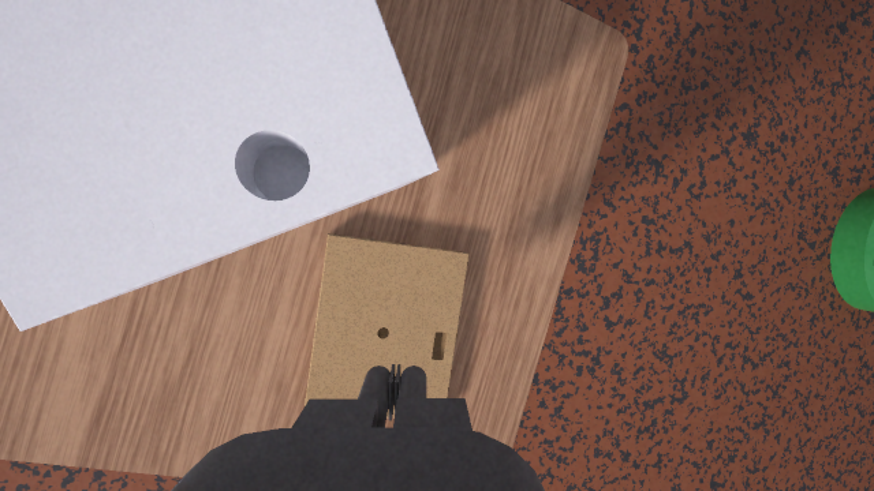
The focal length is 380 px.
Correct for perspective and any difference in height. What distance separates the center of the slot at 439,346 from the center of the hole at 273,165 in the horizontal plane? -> 10.1 centimetres
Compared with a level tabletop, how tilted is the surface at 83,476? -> 0 degrees
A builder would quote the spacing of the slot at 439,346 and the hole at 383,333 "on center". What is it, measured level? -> 2.9 centimetres
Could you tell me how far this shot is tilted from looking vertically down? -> 15 degrees
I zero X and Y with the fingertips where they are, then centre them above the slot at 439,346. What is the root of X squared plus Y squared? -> 2.6 centimetres
